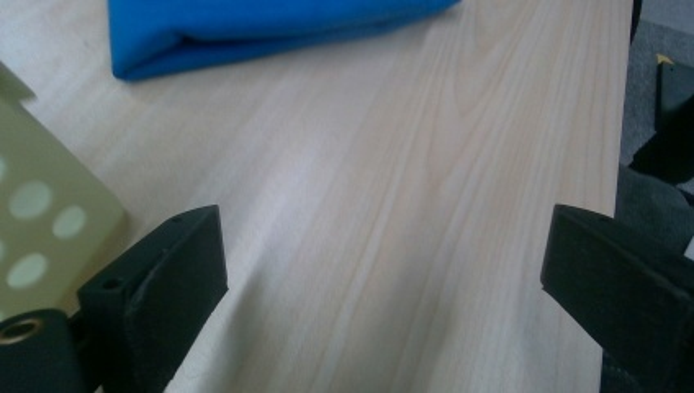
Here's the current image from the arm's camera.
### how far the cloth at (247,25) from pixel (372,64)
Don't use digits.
Two inches

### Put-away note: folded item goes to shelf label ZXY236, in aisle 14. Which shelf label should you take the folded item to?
The folded item should go to shelf label ZXY236.

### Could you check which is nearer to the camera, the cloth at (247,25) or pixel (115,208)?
Pixel (115,208)

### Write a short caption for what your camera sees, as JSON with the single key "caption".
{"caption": "A gripper's two dark fingers over a pale wood-grain table, with a folded blue cloth and a spotted olive-green item nearby"}

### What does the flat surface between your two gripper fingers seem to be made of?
Wood or wood-effect laminate

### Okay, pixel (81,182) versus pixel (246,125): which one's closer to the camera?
Pixel (81,182)

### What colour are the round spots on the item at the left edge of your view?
Pale, whitish green

